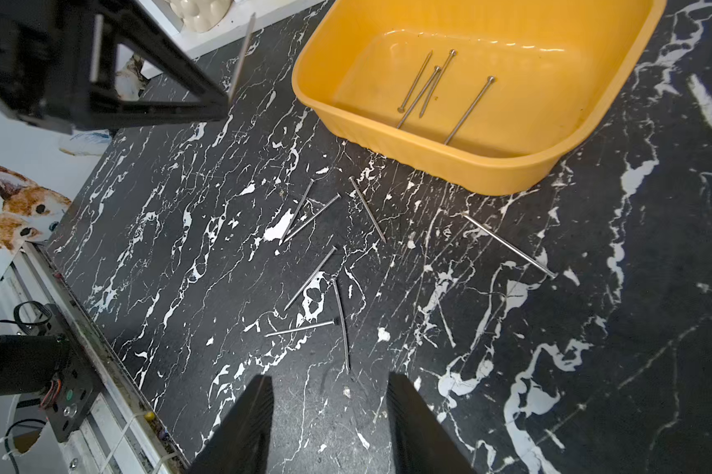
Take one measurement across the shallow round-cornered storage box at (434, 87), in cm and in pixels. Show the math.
Actual span ~ 23.2 cm
Opposite edges: (293, 87), (620, 87)
Span in the image = 620 - 293 = 327 px
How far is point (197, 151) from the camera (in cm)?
41.5
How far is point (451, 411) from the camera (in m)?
0.19
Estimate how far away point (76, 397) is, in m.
0.33
